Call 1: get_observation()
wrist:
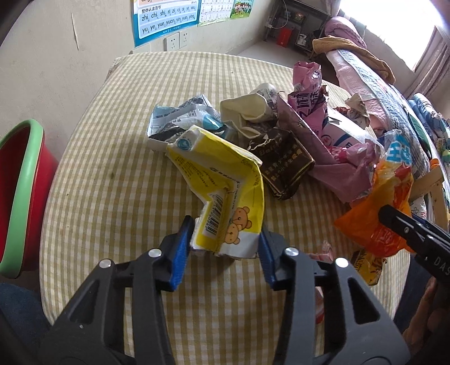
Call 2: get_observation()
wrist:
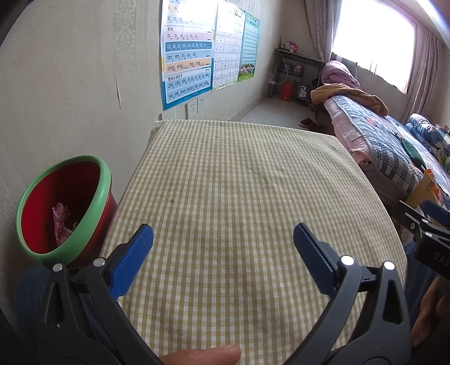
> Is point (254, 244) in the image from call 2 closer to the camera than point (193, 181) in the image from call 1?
no
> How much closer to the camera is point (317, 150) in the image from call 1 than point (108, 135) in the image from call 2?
12.0 inches
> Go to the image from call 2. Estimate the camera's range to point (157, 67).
19.9 inches
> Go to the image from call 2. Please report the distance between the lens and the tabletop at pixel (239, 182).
11.7 inches
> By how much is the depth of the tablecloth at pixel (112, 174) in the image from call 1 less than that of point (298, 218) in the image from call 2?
4.2 inches
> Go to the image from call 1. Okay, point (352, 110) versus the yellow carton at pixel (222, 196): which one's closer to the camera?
the yellow carton at pixel (222, 196)
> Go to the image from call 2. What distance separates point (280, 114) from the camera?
69.3 inches
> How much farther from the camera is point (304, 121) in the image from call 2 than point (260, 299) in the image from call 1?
57.1 inches
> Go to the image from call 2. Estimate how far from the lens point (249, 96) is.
61.8 inches
